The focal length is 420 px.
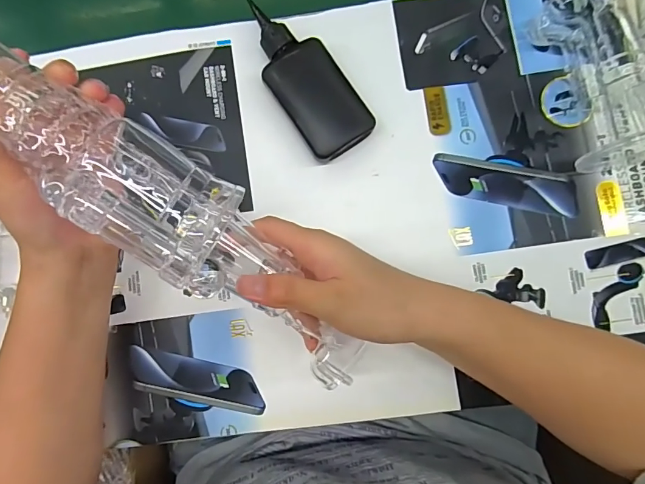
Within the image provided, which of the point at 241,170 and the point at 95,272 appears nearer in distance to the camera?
the point at 95,272

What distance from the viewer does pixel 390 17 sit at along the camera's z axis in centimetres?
35.8

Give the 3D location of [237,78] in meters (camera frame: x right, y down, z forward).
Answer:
(-0.072, -0.137, 0.344)

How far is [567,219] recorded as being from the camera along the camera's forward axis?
1.172 feet

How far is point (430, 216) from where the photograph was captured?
34.8cm

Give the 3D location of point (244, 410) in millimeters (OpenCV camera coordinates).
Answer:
(-63, 133, 324)

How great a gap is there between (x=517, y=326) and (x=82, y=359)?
266 mm

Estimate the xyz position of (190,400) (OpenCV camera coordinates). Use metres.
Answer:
(-0.106, 0.126, 0.321)

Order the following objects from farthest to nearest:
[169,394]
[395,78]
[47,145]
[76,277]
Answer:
1. [395,78]
2. [169,394]
3. [76,277]
4. [47,145]

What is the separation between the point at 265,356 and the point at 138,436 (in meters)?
0.119

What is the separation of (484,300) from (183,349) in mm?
222

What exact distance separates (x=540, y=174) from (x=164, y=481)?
1.638 ft

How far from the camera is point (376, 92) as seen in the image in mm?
353

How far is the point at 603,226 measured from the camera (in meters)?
0.359

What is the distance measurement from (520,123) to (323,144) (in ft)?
0.536

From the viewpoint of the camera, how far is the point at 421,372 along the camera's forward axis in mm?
341

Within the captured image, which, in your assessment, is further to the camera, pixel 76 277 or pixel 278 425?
pixel 278 425

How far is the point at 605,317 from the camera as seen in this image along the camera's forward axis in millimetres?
354

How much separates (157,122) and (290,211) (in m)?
0.135

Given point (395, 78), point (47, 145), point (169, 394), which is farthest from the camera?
point (395, 78)

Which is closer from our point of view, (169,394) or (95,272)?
(95,272)

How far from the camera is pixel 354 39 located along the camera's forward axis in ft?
1.162

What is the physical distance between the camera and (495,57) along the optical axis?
365 mm
